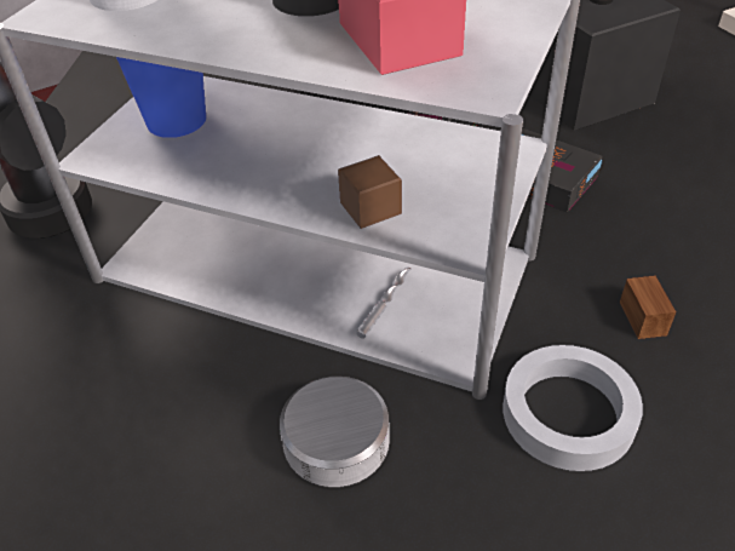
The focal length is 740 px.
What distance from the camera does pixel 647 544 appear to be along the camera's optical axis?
53.2 cm

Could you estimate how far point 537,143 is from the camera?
64.3 centimetres

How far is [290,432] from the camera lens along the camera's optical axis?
56.5 centimetres

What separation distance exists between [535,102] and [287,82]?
0.54 metres

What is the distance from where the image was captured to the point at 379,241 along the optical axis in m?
0.56

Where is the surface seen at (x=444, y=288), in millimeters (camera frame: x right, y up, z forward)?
(73, -13, 706)

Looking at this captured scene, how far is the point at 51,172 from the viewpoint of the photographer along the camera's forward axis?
63.9 cm

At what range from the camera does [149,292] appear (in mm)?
720

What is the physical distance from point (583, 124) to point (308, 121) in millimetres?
376

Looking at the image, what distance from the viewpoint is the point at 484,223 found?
0.57 m

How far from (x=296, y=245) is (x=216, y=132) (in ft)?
0.48

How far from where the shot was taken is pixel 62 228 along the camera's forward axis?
2.574ft

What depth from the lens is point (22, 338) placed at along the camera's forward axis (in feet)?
2.26

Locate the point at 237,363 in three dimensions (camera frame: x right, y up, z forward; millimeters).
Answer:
(-115, -79, 658)

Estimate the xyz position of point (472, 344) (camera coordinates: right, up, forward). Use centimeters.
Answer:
(9.2, -6.1, 65.7)

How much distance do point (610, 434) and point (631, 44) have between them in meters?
0.48

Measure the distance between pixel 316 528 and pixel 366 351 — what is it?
16.5 cm
